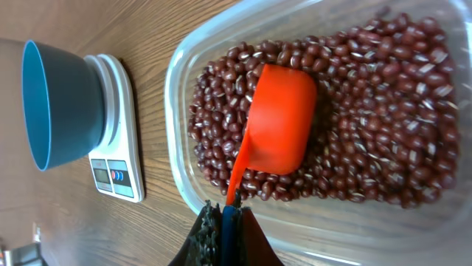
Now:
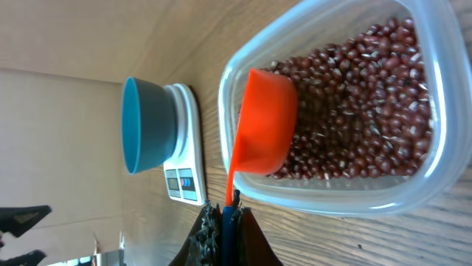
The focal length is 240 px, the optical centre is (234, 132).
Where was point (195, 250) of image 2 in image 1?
on the gripper
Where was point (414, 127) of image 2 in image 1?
[414, 152]
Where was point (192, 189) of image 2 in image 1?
[127, 184]
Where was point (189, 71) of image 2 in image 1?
[119, 39]
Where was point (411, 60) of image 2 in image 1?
[420, 71]
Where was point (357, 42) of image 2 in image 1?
[349, 37]
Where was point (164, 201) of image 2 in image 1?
[90, 192]
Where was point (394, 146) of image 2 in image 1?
[382, 168]
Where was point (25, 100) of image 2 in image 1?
out of view
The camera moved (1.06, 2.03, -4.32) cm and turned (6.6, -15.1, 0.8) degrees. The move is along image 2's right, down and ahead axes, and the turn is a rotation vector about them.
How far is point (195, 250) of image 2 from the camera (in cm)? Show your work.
Same point in image 1: it moves with the camera, so can't triangulate
Depth by eye ≈ 6.0 cm
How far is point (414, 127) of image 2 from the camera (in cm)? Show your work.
Same point in image 1: (414, 152)
Lens distortion: small
Corrected for the turn = (414, 152) rotated by (-6.6, 15.1, -0.8) degrees = (547, 187)
Shift in x = 547 − 414 = 133 px
Pixels from centre = 547 − 234 = 313 px
Depth = (focal length × move right − pixels from centre × move ahead) ÷ shift = (240 × 1.06 − 313 × (-4.32)) ÷ 133 = (254.4 − (-1352.16)) ÷ 133 = 1606.56 ÷ 133 = 12.1 cm
